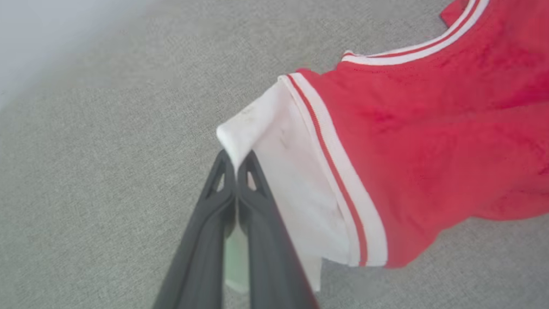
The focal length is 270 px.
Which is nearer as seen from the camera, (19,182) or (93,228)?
(93,228)

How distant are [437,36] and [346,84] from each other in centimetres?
9.7

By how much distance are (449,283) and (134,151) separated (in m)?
0.264

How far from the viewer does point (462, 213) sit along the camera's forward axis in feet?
0.551

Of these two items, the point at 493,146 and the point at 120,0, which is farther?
the point at 120,0

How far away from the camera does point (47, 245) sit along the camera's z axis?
8.75 inches

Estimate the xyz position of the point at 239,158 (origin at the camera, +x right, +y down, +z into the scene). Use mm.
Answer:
(-13, 1, 95)

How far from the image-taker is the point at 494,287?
7.36 inches

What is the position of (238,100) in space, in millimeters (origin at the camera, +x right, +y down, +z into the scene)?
(-32, -49, 234)

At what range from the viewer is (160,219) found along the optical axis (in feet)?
0.705

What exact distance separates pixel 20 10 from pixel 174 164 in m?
0.386

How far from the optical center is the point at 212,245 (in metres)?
0.067

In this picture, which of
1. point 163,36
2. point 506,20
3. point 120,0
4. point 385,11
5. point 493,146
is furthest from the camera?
point 120,0

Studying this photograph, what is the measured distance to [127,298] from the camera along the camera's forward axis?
0.665 ft

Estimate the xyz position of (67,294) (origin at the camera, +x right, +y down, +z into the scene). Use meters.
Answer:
(-0.174, 0.119, 0.209)

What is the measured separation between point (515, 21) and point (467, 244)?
0.166 metres

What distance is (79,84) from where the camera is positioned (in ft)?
0.907

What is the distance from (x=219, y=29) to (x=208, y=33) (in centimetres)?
1.2

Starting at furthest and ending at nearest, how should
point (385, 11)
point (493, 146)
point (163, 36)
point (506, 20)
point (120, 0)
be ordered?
point (120, 0)
point (163, 36)
point (385, 11)
point (506, 20)
point (493, 146)

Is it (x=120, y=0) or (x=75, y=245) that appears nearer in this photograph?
(x=75, y=245)

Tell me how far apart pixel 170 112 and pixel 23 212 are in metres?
0.178

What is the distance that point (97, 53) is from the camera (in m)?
0.288

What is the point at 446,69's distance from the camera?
21.0 cm
